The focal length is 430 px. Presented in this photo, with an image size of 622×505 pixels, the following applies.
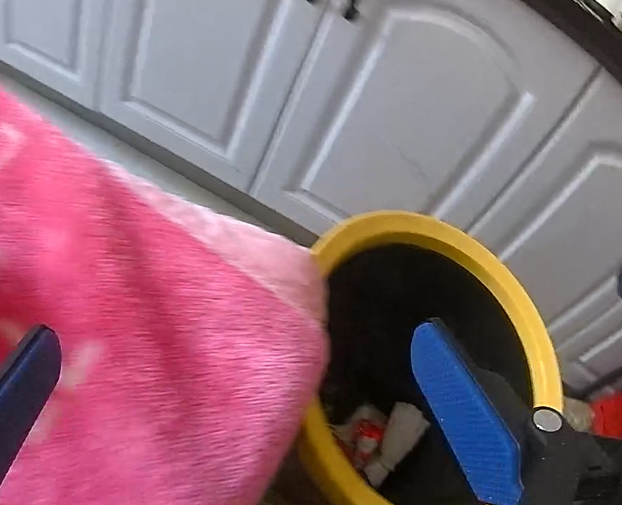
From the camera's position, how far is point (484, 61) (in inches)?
21.65

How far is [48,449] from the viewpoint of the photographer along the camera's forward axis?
0.130 metres

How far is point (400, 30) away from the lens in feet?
1.841

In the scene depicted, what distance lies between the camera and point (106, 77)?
0.782 meters

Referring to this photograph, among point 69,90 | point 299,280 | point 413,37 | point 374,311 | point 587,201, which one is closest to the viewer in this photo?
point 299,280

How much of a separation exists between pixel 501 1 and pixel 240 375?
1.884ft

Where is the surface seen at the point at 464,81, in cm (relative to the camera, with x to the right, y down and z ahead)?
(23.9, -24.5, 58.4)

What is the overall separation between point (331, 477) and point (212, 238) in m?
0.151

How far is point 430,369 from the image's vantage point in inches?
4.34

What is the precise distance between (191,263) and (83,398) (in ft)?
0.275

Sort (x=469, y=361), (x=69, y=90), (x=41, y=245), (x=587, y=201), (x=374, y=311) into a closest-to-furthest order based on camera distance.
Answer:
(x=469, y=361) → (x=41, y=245) → (x=374, y=311) → (x=587, y=201) → (x=69, y=90)

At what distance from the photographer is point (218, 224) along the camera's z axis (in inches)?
9.24

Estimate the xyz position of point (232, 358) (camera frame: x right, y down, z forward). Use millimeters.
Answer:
(-34, 48, 187)

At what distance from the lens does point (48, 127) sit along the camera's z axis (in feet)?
0.697

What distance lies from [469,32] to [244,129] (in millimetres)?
443

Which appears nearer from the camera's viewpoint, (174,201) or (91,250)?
(91,250)

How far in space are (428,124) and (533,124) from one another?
17.6cm

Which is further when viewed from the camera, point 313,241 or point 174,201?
point 313,241

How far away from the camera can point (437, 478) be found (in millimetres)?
387

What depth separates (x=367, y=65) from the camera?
2.025 ft

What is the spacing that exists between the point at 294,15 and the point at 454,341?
0.621 meters

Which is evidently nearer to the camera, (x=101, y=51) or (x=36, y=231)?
(x=36, y=231)

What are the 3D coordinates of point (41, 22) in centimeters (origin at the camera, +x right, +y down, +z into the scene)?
(-58.2, -51.1, 71.8)
